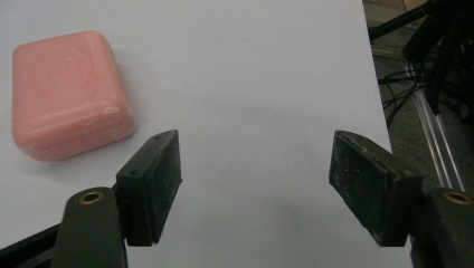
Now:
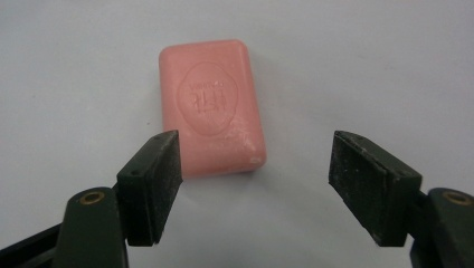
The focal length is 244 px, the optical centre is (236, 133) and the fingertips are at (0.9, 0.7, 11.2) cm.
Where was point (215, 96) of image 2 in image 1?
[67, 69]
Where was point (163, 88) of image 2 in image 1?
[14, 73]
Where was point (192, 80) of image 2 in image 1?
[44, 62]
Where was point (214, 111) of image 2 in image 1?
[66, 79]
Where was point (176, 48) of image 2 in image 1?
[29, 44]
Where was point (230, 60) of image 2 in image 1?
[85, 42]
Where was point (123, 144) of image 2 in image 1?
out of view
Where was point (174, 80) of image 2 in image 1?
[26, 65]
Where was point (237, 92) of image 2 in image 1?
[91, 62]
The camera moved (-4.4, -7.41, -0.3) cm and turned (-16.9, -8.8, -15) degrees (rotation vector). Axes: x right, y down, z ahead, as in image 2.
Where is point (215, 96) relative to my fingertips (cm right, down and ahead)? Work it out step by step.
Match in image 1: (67, 69)
Lens distortion: small
Corrected for the turn = (67, 69) rotated by (16.9, 8.8, 15) degrees = (129, -48)
Shift in y = -48 − 96 = -144 px
Pixels from centre = -48 − 133 = -181 px
Depth = (focal length × move down − pixels from centre × move ahead) / shift = (244 × (-7.41) − (-181) × (-0.3)) / (-144) = (-1808.04 − 54.3) / (-144) = -1862.34 / (-144) = 12.9 cm
Right of the camera = (x − centre x) × depth / focal length = (215 − 236) × 12.9 / 244 = -1.1 cm
Down from the camera = (y − centre y) × depth / focal length = (96 − 133) × 12.9 / 244 = -2.0 cm
From the fingertips = (right, down, depth) − fingertips = (-1.1, -2.0, 12.9) − (0.9, 0.7, 11.2) = (-2.0, -2.7, 1.7) cm
Between the fingers? no
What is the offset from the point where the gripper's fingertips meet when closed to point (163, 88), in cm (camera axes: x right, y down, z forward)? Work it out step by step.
Match in image 1: (14, 73)
Lens distortion: small
Corrected for the turn = (14, 73) rotated by (16.9, 8.8, 15) degrees = (79, -54)
Shift in y = -54 − 88 = -142 px
Pixels from centre = -54 − 133 = -187 px
Depth = (focal length × move down − pixels from centre × move ahead) / shift = (244 × (-7.41) − (-187) × (-0.3)) / (-142) = (-1808.04 − 56.1) / (-142) = -1864.14 / (-142) = 13.1 cm
Right of the camera = (x − centre x) × depth / focal length = (163 − 236) × 13.1 / 244 = -3.9 cm
Down from the camera = (y − centre y) × depth / focal length = (88 − 133) × 13.1 / 244 = -2.4 cm
From the fingertips = (right, down, depth) − fingertips = (-3.9, -2.4, 13.1) − (0.9, 0.7, 11.2) = (-4.8, -3.1, 1.9) cm
Between the fingers? no
